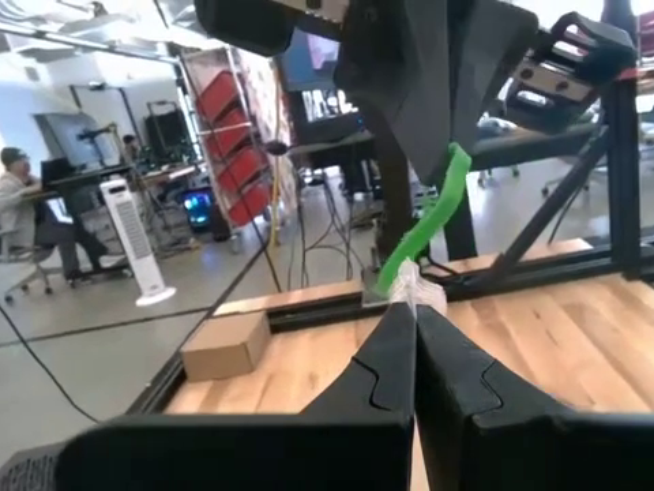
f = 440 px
Looking at the cardboard box, how wide is it, in mm? Roughly 128 mm
Range to the cardboard box, in mm? Roughly 647 mm
